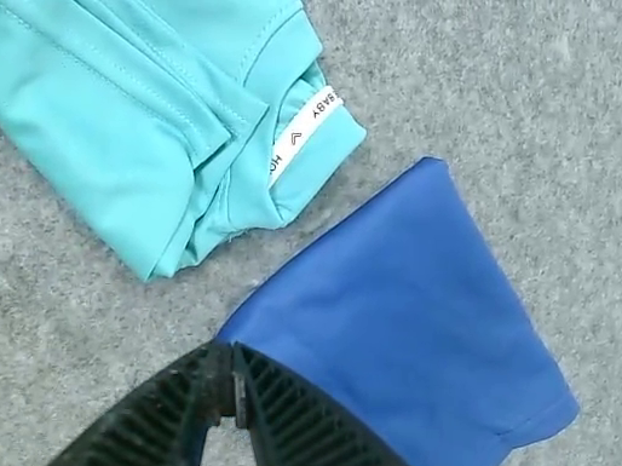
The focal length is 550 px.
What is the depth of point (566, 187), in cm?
31.1
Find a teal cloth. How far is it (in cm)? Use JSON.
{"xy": [149, 108], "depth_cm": 22.0}
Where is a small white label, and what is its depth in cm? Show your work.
Position in the image: (324, 102)
Edge pixels: (270, 166), (334, 90)
Apparent size = sqrt((334 - 270)^2 + (166 - 90)^2) = 99 px
Actual size ≈ 4.1 cm
Depth = focal length * actual size / apparent size = 550 * 4.1 / 99 = 22.8 cm
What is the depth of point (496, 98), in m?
0.28
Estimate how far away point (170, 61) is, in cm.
21.9
